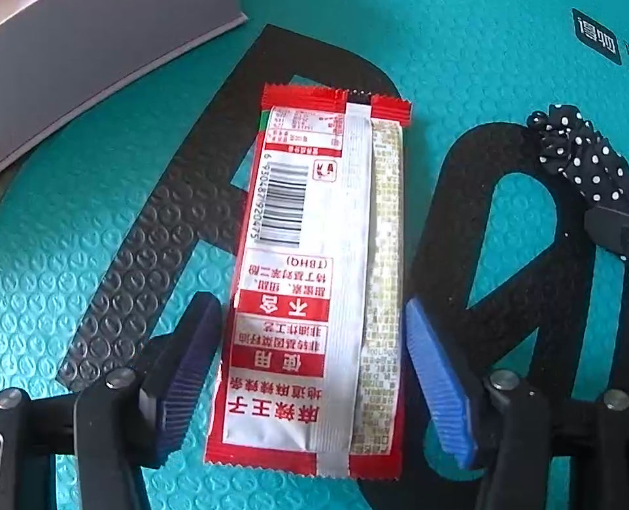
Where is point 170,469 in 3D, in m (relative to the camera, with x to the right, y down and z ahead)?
(-0.054, 0.086, 0.134)

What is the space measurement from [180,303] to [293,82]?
0.385ft

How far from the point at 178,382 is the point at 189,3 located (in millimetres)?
162

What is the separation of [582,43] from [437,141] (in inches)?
6.95

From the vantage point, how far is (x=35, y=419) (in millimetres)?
69

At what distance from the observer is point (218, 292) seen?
6.03 inches

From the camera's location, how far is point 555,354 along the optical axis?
0.15 meters

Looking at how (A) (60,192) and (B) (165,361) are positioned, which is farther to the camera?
(A) (60,192)

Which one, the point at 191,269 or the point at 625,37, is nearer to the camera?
the point at 191,269

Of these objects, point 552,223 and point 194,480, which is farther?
point 552,223

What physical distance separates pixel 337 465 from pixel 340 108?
137 mm

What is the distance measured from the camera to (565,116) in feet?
0.54

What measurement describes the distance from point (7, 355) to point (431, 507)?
0.616ft

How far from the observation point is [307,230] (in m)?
0.14

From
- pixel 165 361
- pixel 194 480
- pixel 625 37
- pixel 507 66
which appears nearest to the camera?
pixel 165 361

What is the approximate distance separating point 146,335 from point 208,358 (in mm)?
47

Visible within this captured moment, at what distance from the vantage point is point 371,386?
5.00 inches

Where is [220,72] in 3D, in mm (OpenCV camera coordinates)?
(-48, -90, 183)

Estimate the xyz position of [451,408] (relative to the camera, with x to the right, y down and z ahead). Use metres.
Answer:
(0.030, 0.035, 0.082)

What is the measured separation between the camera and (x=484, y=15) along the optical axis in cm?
21.5

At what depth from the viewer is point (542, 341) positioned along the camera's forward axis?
0.515ft

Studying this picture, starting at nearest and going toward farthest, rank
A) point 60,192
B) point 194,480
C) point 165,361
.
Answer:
point 165,361 < point 194,480 < point 60,192

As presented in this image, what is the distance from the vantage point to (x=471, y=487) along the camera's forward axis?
0.14m
